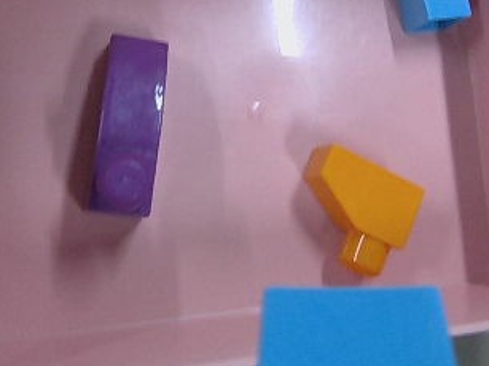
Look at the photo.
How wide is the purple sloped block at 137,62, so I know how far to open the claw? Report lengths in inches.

1.2 in.

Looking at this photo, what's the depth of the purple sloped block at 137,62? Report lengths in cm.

39.3 cm.

